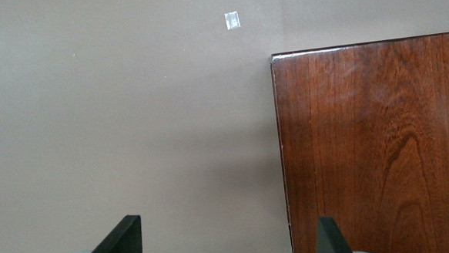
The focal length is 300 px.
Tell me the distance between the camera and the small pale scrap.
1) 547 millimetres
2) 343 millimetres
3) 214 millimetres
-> 1) 547 millimetres
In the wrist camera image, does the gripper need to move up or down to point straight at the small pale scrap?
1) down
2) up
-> 2) up
